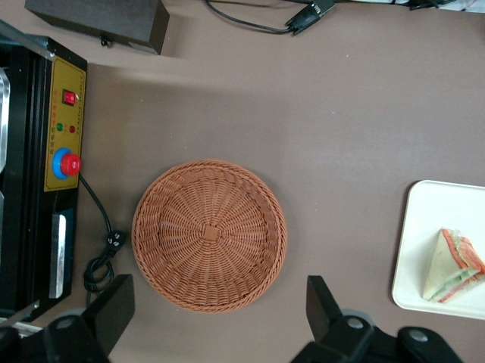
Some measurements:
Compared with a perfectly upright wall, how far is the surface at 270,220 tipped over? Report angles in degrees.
around 38°
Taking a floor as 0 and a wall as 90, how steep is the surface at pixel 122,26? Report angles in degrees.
around 2°
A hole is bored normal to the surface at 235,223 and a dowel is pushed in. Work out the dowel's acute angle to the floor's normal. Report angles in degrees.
around 1°
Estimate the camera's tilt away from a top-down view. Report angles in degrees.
around 4°
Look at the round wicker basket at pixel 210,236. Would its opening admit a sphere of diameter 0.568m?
no
